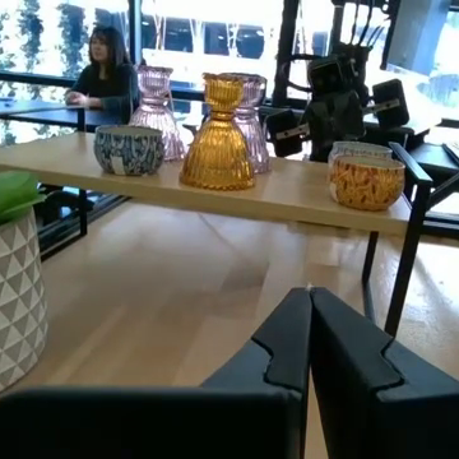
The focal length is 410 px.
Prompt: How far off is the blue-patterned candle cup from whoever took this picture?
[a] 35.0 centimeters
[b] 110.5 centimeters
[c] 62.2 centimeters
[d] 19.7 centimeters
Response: a

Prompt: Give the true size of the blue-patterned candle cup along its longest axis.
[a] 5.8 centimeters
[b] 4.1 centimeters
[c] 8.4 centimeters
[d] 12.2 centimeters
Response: a

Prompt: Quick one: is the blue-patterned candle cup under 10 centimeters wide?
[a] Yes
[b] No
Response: a

